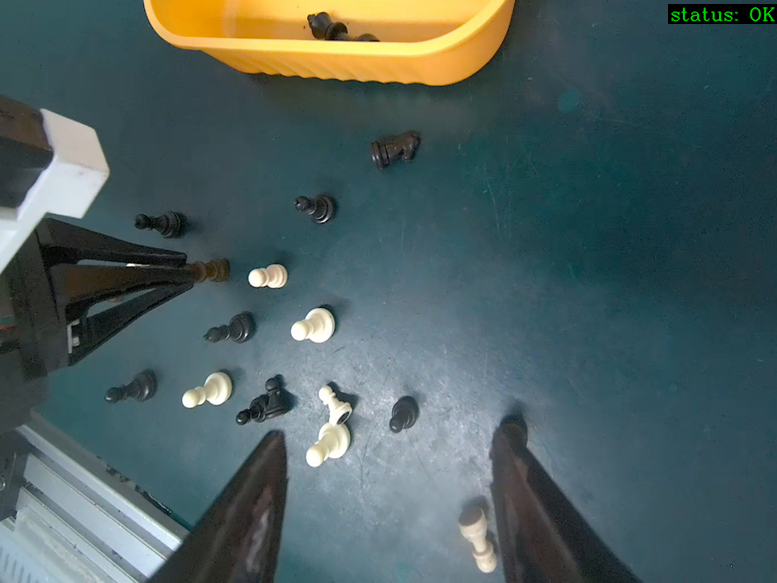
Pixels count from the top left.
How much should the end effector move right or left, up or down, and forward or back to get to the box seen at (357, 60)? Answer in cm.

1 cm to the left; 8 cm up; 17 cm forward.

